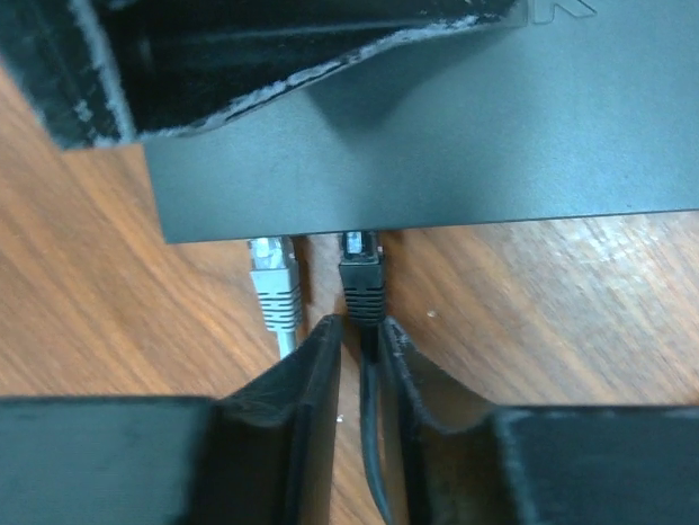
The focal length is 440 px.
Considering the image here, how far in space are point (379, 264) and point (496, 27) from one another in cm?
6.7

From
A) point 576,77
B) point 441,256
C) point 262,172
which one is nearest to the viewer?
point 576,77

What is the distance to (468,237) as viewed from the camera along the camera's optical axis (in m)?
0.14

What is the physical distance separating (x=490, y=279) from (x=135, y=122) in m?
0.11

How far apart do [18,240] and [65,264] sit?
2.3 centimetres

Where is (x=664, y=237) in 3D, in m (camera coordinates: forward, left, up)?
(0.124, -0.091, 0.007)

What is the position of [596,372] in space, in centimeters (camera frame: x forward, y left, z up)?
(13.9, -7.9, -3.5)

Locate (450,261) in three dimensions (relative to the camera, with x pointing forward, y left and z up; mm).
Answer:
(141, -32, 0)

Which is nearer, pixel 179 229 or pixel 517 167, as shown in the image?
pixel 517 167

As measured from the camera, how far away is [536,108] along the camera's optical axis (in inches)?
3.92

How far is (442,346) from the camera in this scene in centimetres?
14.9

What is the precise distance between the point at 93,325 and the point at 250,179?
0.11m

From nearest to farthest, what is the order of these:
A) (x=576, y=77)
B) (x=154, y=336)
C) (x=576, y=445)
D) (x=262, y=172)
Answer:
(x=576, y=445)
(x=576, y=77)
(x=262, y=172)
(x=154, y=336)

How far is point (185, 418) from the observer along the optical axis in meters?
0.03

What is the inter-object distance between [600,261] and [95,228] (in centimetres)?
17.7

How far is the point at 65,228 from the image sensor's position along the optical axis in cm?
17.3

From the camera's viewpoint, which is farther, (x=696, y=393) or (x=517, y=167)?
(x=696, y=393)

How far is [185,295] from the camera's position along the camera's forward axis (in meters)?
0.17

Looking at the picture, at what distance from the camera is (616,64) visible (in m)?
0.09

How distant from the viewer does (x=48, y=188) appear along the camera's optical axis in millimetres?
169

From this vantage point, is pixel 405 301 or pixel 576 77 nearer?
pixel 576 77

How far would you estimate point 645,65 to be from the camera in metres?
0.09
